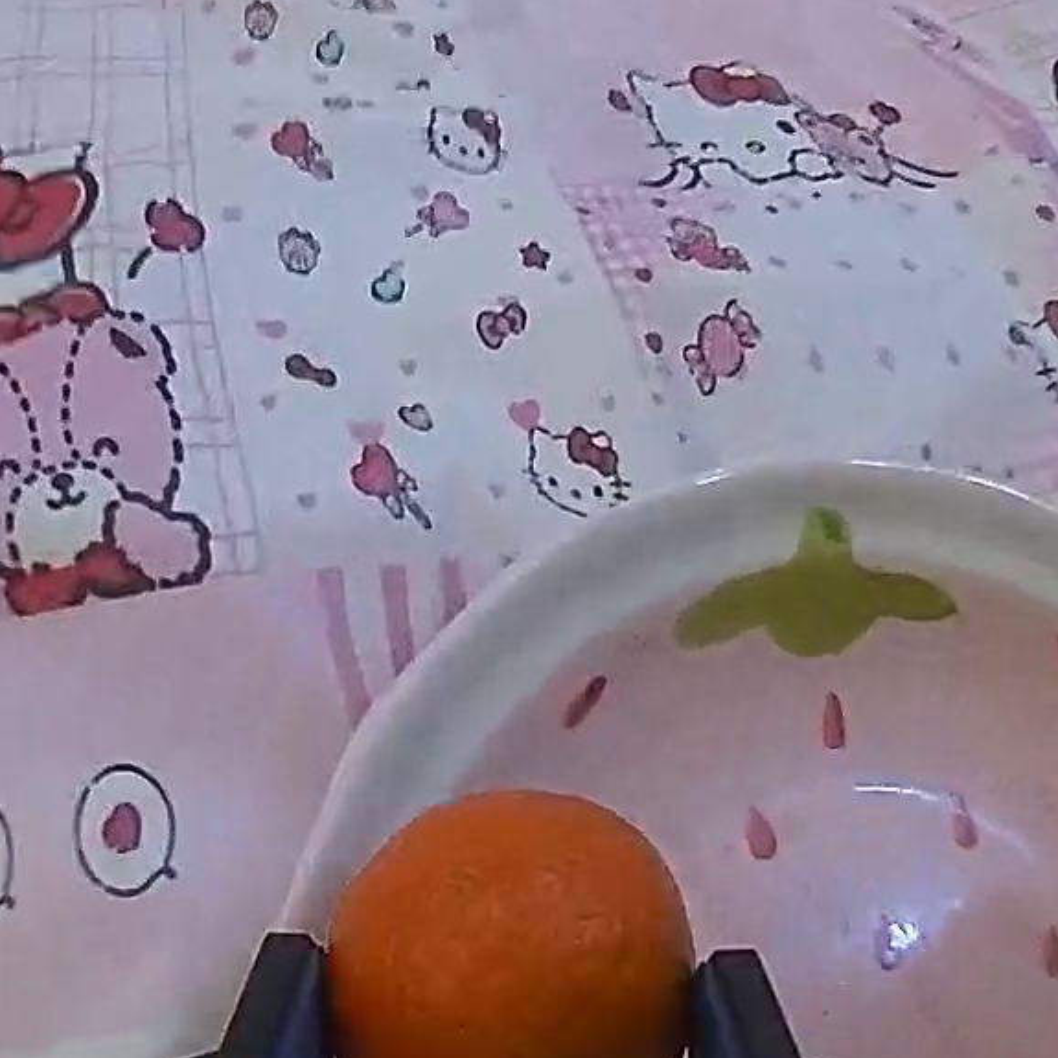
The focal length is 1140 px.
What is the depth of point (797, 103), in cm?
23.6
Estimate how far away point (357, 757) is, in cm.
14.7
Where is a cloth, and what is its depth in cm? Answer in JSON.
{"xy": [43, 151], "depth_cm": 18.9}
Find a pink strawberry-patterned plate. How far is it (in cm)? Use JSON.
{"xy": [933, 749], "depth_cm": 19.0}
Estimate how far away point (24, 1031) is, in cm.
14.1
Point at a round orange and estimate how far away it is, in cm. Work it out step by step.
Pixel: (514, 941)
Opposite edges: (330, 983), (685, 983)
Size in pixels = 685 − 330 = 355 px
True size ≈ 3.6 cm
Depth = focal length × true size ÷ size in pixels = 1140 × 3.6 ÷ 355 = 11.6 cm
